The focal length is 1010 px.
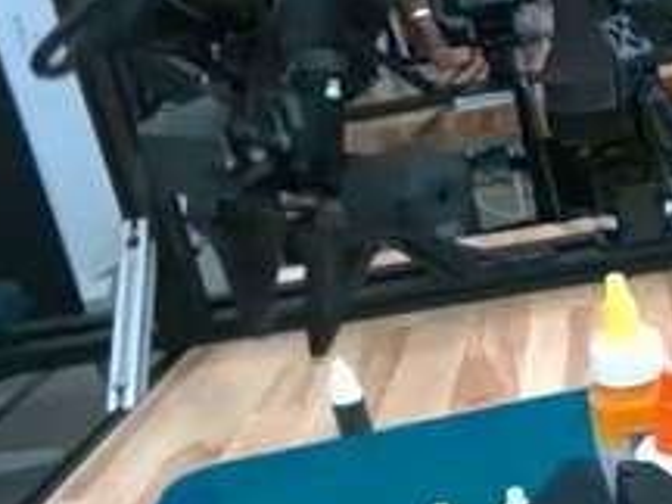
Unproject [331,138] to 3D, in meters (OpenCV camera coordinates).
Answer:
(0.000, -0.054, 0.508)

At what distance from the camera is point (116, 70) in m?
0.77

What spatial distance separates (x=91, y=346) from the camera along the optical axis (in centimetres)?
81.5

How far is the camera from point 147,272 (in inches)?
31.07

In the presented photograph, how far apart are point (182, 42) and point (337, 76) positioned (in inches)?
2.83

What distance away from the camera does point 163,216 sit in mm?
805

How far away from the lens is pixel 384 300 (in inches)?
31.25

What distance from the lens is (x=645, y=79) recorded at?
0.69 metres

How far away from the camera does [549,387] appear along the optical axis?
58.4 cm

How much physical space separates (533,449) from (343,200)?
0.523 ft

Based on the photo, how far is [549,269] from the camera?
29.74 inches

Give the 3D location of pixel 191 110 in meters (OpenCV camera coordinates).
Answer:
(-0.063, -0.064, 0.498)

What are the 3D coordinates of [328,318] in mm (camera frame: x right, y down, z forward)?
(-2, 35, 530)

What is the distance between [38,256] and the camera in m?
2.88
